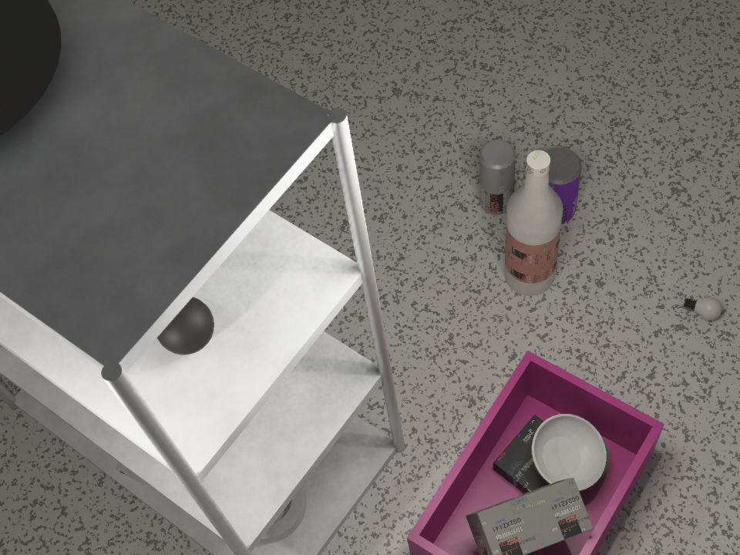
Prompt: Q: distance between the bowl at pixel (569, 450) and the surface at (522, 225)?
Response: 0.31 m

Prompt: What distance separates the ball at pixel (189, 329) from the camera?
Response: 1.03 m

Prompt: Checking: how far is the bowl at pixel (569, 450) from my camera right now?
Response: 1.48 m

Prompt: Please estimate how far the surface at (378, 432) lies from the surface at (434, 540).
Response: 0.17 m

Prompt: Does the can at pixel (496, 176) lie farther from the camera than the box at pixel (530, 520)?
Response: Yes

Prompt: What depth would a depth sensor at the camera report for the surface at (495, 224)?
Response: 1.72 m

Prompt: Would you say the surface at (739, 50) or the surface at (378, 432) is farther from the camera?
Response: The surface at (739, 50)

Prompt: The ball at pixel (189, 329) and the can at pixel (496, 176): distance?
Response: 0.72 m

